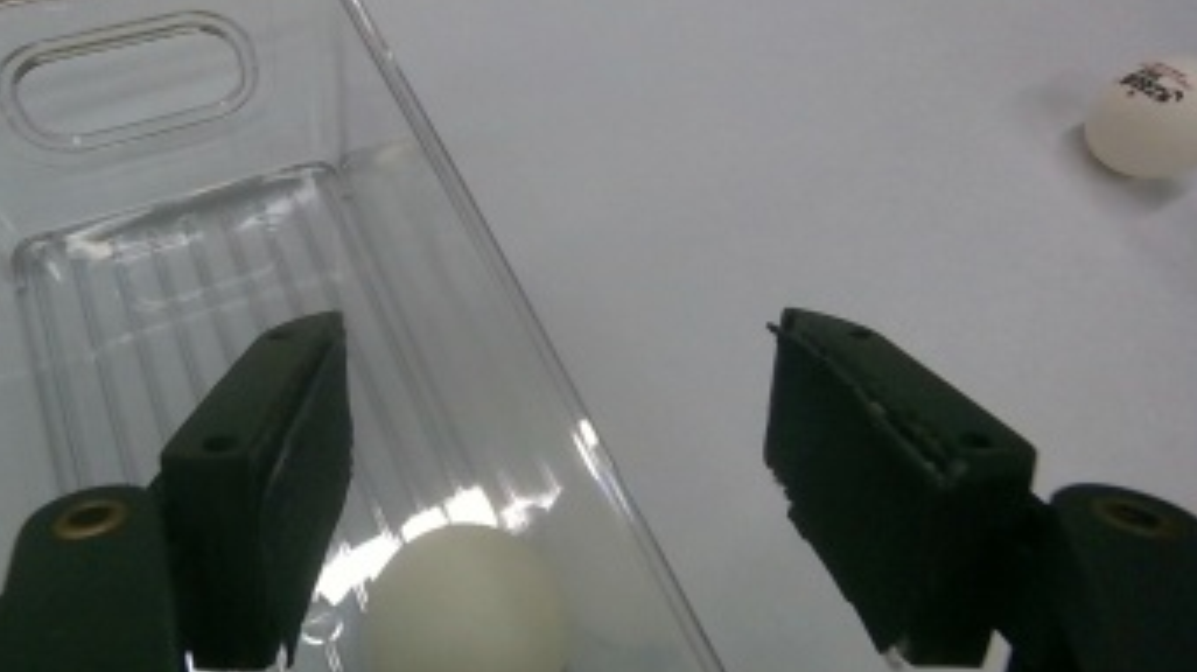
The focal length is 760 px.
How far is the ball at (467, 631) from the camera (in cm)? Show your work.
Physical size ≈ 4.4 cm
Endpoints: (362, 631), (568, 631)
Size in pixels = 568 - 362 = 206 px
Distance = focal length * physical size / size in pixels = 760 * 4.4 / 206 = 16.2 cm
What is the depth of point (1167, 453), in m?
0.218
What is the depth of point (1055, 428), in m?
0.217
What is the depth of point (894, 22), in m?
0.293
